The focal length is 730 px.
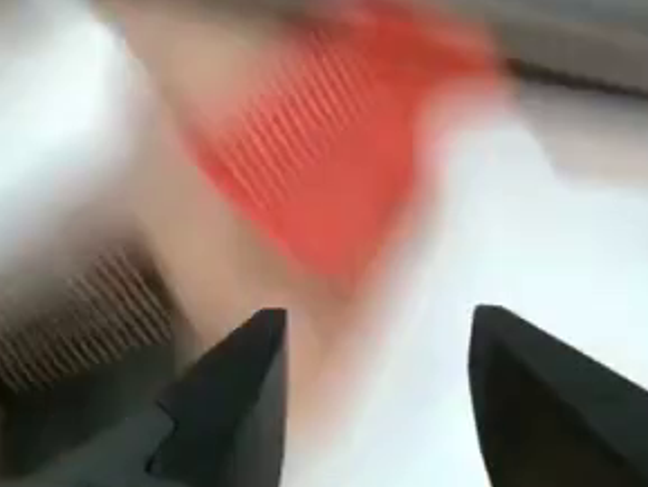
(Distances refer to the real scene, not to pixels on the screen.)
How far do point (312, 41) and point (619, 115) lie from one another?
0.623 feet

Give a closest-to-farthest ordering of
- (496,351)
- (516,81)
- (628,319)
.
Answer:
(496,351) → (628,319) → (516,81)

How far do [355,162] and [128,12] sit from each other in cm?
24.8

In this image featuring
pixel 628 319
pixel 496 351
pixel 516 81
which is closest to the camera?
pixel 496 351

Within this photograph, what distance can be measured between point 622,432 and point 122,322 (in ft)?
1.177

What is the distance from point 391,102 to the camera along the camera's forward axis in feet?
1.405

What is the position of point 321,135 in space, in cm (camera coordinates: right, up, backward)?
(-0.2, 6.4, -42.9)

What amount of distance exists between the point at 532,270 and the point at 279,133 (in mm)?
168

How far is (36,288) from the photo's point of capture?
1.299ft

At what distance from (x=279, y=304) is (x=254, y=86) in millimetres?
157

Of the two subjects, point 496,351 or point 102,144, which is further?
point 102,144

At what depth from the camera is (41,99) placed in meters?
0.442

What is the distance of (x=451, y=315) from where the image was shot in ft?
1.184

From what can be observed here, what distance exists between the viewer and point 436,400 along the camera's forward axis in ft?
1.126

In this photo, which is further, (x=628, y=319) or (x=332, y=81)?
(x=332, y=81)

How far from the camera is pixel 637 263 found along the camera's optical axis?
35.0cm

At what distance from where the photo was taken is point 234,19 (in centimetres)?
50.7

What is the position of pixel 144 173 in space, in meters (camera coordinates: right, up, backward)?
(-0.113, 0.044, -0.454)

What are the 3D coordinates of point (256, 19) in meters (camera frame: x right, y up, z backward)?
(-0.047, 0.157, -0.502)

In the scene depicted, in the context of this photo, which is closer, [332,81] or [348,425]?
[348,425]

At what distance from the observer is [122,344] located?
1.288 feet

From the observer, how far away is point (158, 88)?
493 mm

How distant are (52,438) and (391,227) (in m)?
0.207
